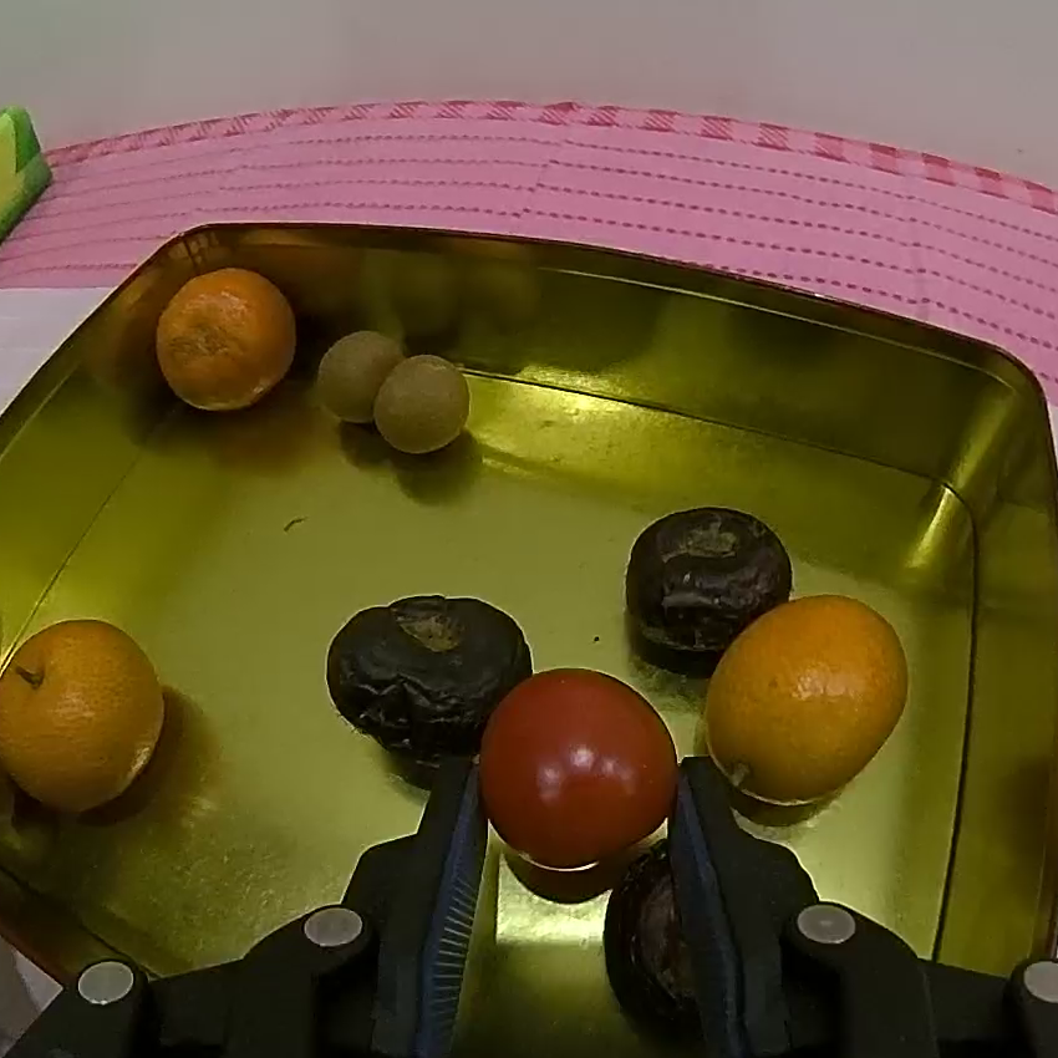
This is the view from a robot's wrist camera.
### How broad is the red tomato at 575,752 (meters)? Digits only.
0.029

### how far is it the dark wrinkled fruit at 423,669 to the red tomato at 575,752
In meters, please. Digits only.
0.037

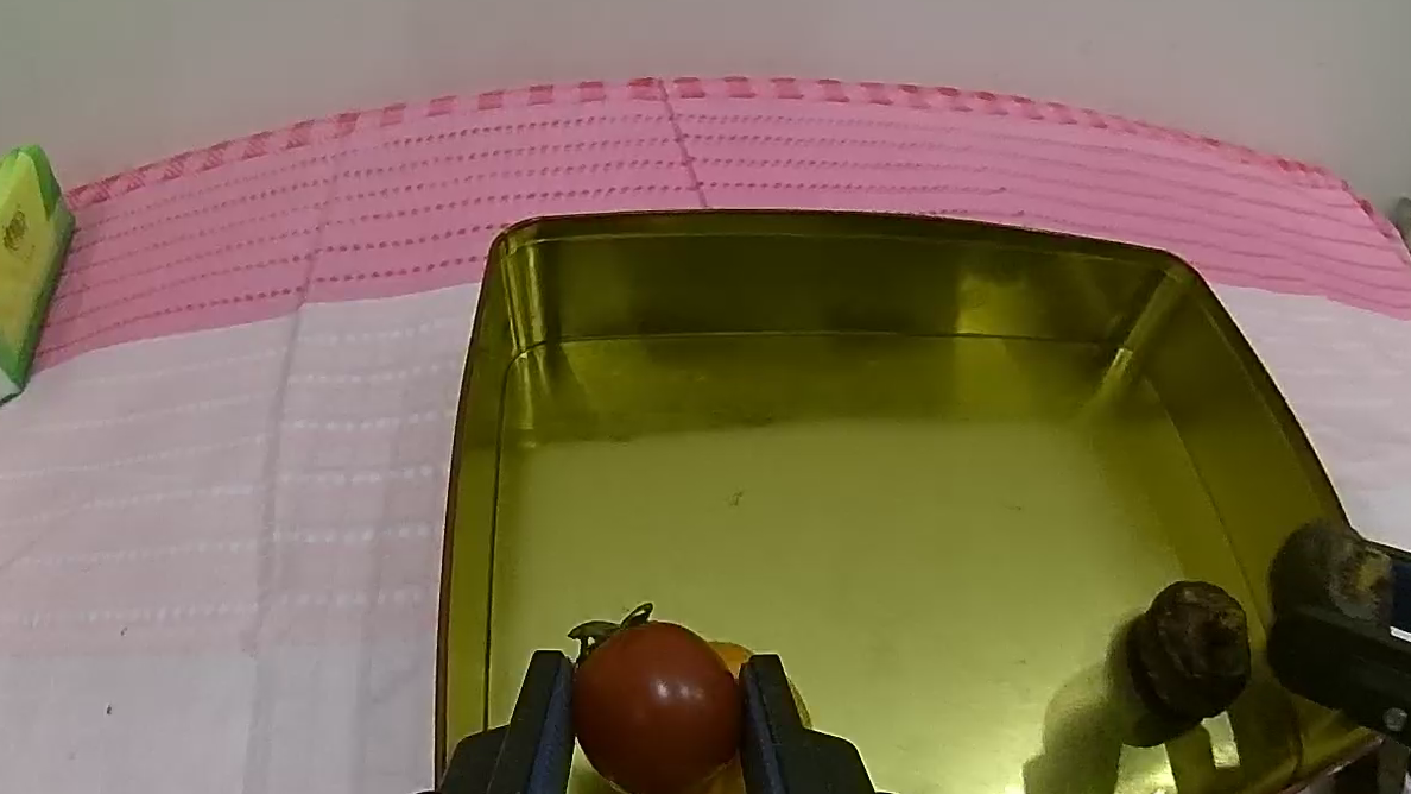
### How broad is the small red tomato at 658,706 (meters)? Digits only.
0.026

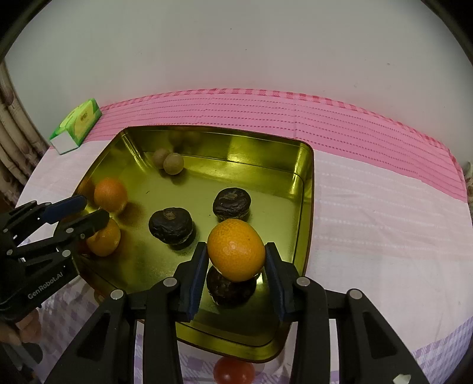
### How broad is the round fruit at 235,248 (meters)? Digits only.
0.040

